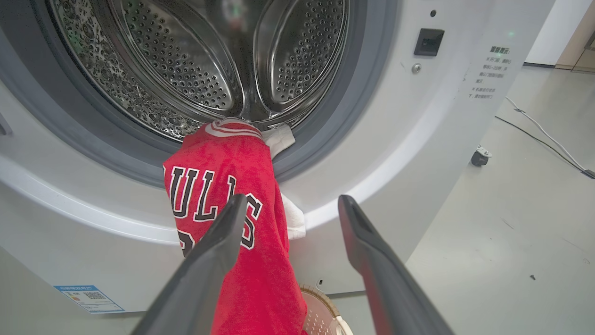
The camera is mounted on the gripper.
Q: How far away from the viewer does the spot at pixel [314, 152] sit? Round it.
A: Roughly 0.27 m.
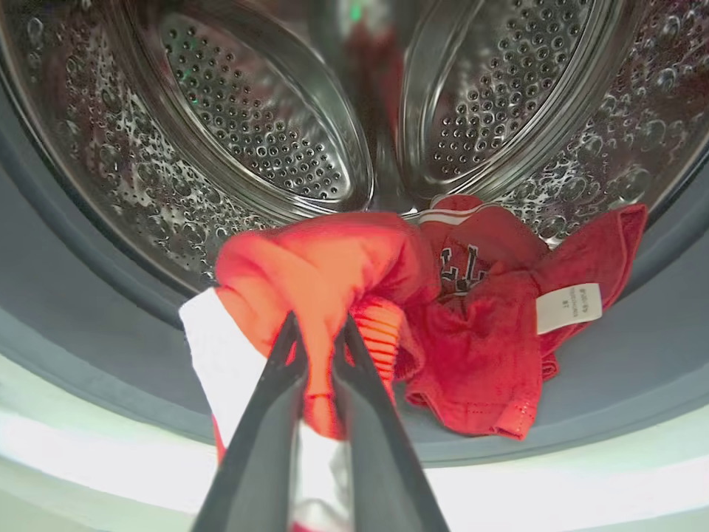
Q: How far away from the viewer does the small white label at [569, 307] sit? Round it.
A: Roughly 0.18 m.
